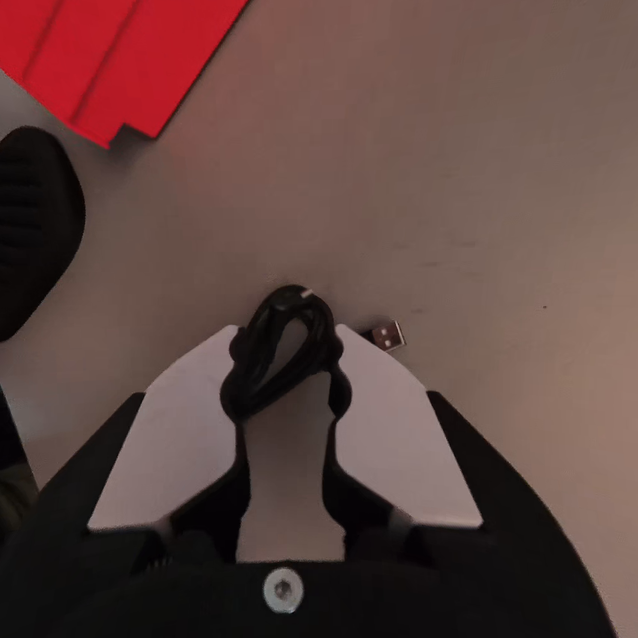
<question>Which object, the spot at x=527, y=24 or the spot at x=336, y=347, has more distance to the camera?</question>
<answer>the spot at x=527, y=24</answer>
<question>how far is the spot at x=256, y=19 from the spot at x=509, y=243 in real life
No need to be exact.</question>
<answer>about 19 cm</answer>
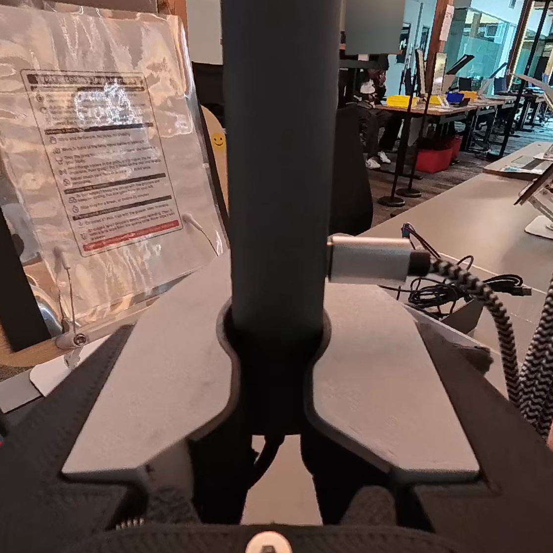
<question>Which object, the spot at x=270, y=157 or the spot at x=108, y=534, has more distance to the camera?</question>
<answer>the spot at x=270, y=157</answer>
<question>how far is the spot at x=114, y=483 from the spot at x=325, y=129 in real life
No need to be exact.</question>
<answer>about 7 cm</answer>
